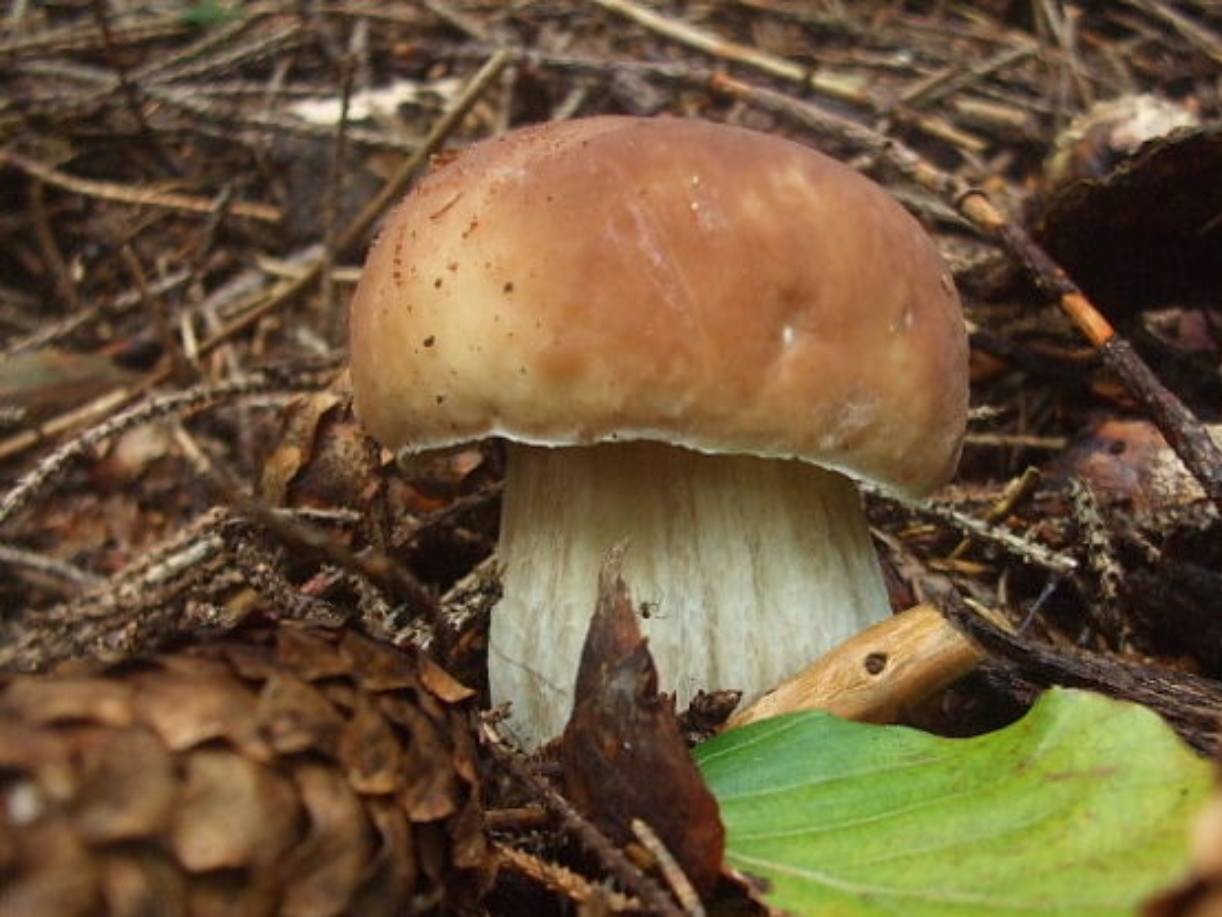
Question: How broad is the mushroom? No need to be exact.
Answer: 0.09 m

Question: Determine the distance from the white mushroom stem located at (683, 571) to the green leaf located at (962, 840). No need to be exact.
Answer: 0.08 m

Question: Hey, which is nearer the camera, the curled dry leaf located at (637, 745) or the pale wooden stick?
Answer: the curled dry leaf

